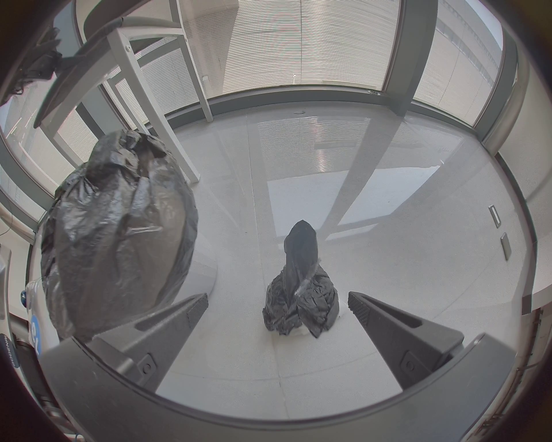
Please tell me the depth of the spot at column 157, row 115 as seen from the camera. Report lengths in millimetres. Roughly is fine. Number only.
210
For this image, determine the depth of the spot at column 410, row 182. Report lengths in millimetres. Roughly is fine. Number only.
352
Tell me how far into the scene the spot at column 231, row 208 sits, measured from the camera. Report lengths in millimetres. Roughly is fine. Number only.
352
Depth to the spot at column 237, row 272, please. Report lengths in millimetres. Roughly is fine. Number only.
284
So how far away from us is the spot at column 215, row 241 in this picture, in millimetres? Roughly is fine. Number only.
318
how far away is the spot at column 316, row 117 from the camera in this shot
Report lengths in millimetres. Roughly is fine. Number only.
517
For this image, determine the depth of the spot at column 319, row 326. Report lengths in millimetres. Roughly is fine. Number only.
118
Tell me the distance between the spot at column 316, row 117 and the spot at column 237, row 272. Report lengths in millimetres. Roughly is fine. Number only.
618
